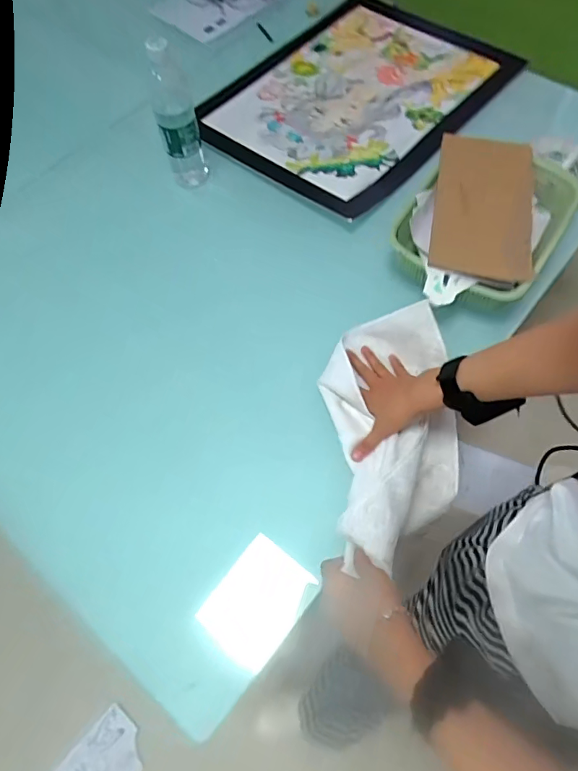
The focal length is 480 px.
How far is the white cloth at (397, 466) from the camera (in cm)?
62.2
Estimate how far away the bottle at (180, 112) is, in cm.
84.1
